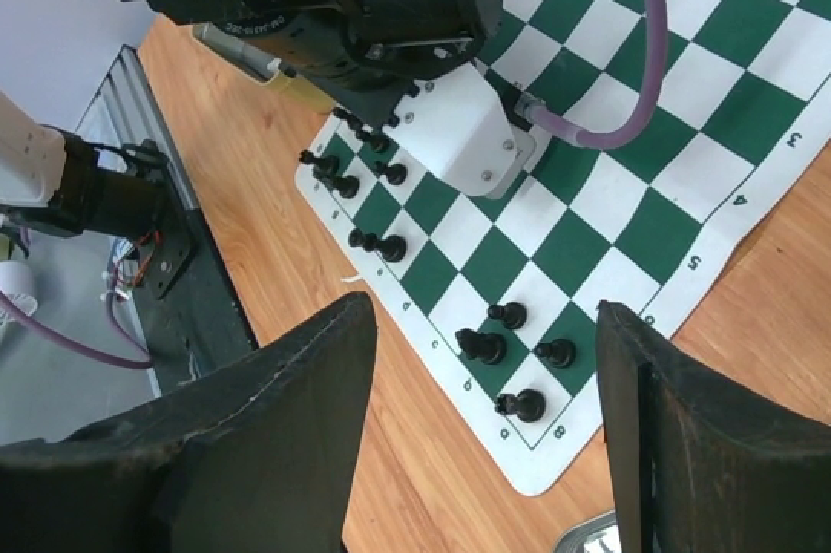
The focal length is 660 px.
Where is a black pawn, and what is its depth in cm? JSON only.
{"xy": [526, 405], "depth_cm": 34.5}
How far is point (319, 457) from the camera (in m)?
0.105
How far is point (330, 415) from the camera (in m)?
0.112
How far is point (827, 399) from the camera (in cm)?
27.1
